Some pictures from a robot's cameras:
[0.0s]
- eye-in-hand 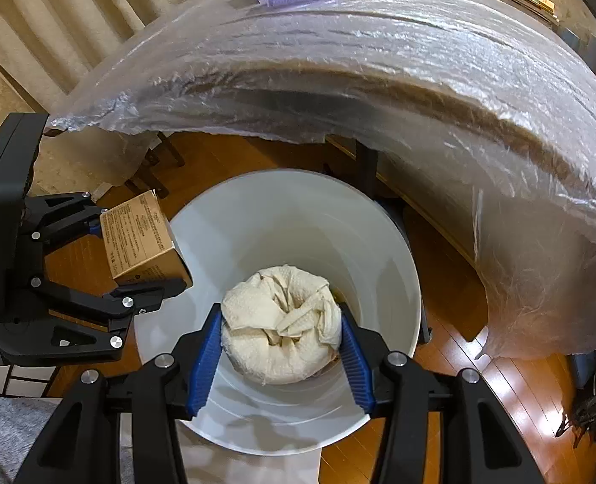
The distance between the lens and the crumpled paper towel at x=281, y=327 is 0.106 m.
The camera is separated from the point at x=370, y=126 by 0.100 m.
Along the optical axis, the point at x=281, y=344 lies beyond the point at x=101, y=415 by 0.062 m.
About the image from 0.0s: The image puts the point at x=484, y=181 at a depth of 0.086 m.
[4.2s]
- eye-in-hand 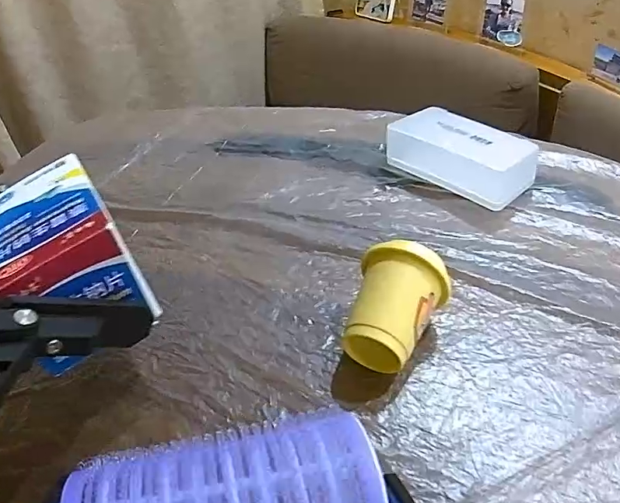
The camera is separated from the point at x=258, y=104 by 1.589 m.
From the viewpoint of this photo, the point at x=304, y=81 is 1.438 m away.
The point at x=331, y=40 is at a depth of 1.299 m.
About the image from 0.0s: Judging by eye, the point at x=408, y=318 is 0.200 m from the camera.
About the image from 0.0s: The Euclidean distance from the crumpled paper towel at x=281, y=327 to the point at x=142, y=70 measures 0.224 m.
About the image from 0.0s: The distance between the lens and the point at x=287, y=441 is 0.181 m.
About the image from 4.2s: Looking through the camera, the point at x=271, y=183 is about 0.295 m away.
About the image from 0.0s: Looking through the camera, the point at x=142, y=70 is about 0.156 m away.
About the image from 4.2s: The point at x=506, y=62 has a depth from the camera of 0.975 m.
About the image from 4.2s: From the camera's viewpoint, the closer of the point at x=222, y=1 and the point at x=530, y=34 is the point at x=530, y=34.
